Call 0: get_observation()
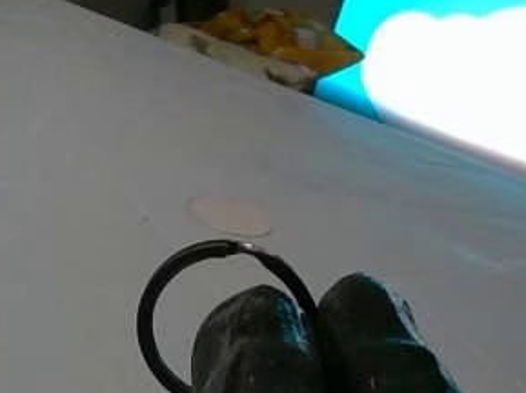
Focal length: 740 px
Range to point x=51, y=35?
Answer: 72.4 cm
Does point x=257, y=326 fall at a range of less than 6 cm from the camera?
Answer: No
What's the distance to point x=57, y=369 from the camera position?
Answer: 25.4 cm
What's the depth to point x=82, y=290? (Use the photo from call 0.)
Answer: 30.7 cm
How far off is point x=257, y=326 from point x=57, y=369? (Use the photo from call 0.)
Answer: 19.1 cm
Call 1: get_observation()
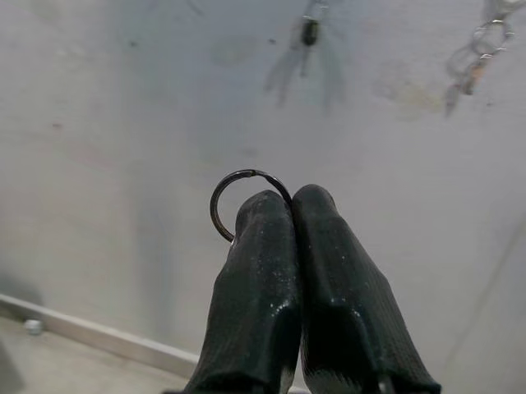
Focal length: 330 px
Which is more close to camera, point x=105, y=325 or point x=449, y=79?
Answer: Point x=449, y=79
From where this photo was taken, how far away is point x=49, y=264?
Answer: 85.8 cm
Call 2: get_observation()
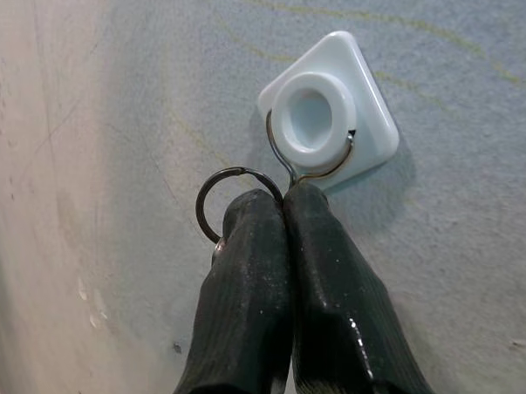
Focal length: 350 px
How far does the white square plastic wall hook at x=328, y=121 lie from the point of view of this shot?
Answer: 10.8 cm
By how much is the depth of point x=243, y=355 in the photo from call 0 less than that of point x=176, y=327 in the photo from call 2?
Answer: 10.9 cm
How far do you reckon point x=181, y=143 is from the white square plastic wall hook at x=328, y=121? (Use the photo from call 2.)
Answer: 7.8 cm
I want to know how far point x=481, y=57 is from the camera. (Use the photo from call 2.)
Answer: 8.3 cm
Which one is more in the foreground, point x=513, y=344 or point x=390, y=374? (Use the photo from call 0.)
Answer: Point x=390, y=374
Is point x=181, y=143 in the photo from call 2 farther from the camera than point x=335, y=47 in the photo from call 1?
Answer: No
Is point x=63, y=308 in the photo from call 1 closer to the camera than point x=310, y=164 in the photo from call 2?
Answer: No
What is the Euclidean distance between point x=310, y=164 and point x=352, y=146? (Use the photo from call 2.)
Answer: 1.4 cm
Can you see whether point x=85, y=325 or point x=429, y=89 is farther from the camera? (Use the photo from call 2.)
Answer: Point x=85, y=325
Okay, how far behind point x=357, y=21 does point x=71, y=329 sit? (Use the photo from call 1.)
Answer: 44.9 cm
